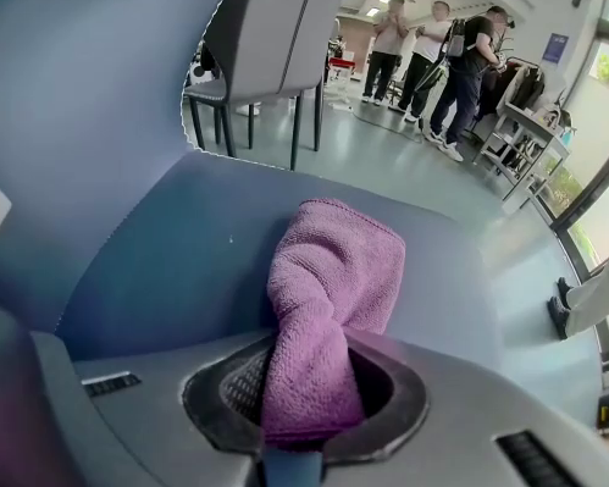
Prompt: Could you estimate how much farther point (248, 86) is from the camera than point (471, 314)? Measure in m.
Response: Behind point (471, 314), at a greater camera distance, sits point (248, 86), by 0.248 m.

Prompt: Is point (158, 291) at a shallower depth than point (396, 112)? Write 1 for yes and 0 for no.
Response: 1

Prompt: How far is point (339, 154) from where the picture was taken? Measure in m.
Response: Point (339, 154) lies at roughly 1.059 m from the camera.

